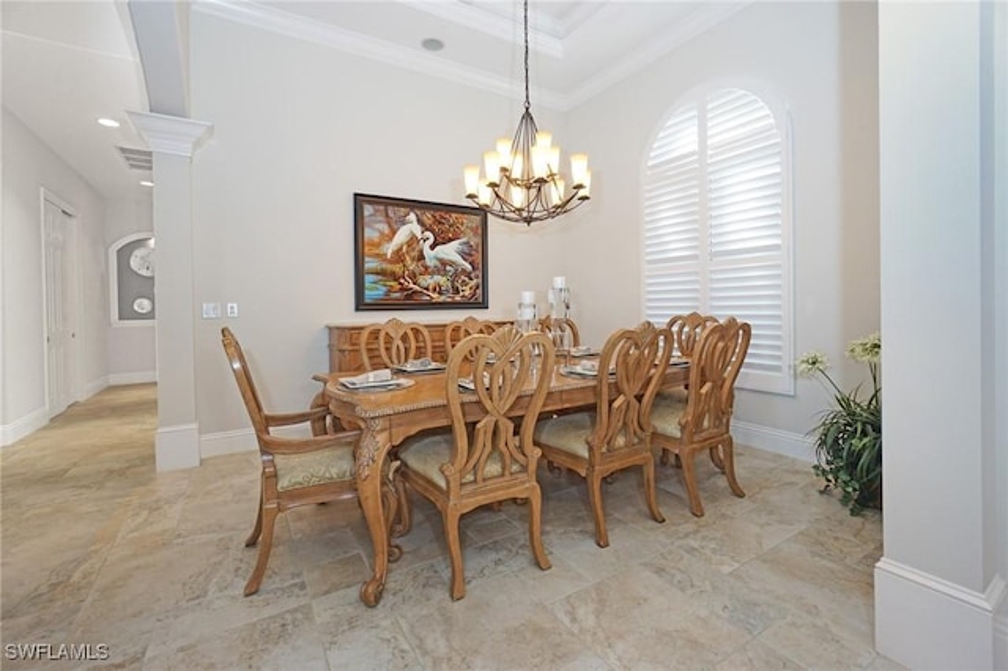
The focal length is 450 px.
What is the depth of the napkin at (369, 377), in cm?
226.2
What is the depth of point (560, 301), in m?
2.952
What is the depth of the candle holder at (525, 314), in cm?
265.0
